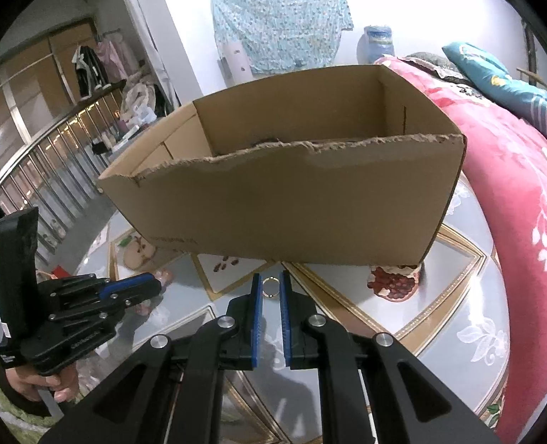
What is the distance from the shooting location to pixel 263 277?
0.185 m

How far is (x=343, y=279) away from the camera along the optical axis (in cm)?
16.4

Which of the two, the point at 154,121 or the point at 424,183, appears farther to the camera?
the point at 154,121

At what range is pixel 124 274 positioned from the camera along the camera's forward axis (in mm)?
231

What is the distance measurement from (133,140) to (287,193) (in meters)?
1.637

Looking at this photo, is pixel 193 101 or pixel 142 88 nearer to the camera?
pixel 193 101

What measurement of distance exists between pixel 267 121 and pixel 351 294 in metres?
0.273

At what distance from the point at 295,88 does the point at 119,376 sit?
0.332 metres

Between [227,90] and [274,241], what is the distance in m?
0.257

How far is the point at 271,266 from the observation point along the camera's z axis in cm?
19.0

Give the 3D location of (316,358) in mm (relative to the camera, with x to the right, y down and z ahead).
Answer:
(15, 46, 63)

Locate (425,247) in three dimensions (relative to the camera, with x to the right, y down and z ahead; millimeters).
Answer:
(110, 18, 130)

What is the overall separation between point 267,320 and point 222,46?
7.980 ft

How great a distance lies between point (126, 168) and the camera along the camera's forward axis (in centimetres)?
21.2

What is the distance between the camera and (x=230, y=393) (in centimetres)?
12.0

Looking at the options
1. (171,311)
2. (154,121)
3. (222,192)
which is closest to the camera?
(222,192)

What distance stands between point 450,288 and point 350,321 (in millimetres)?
87

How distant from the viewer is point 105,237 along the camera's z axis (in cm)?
30.6

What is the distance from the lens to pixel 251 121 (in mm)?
318

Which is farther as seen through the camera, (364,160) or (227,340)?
(364,160)

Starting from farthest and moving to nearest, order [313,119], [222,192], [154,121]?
[154,121]
[313,119]
[222,192]

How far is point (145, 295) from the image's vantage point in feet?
0.543

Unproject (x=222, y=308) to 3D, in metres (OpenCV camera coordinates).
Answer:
(-0.043, 0.073, 0.173)
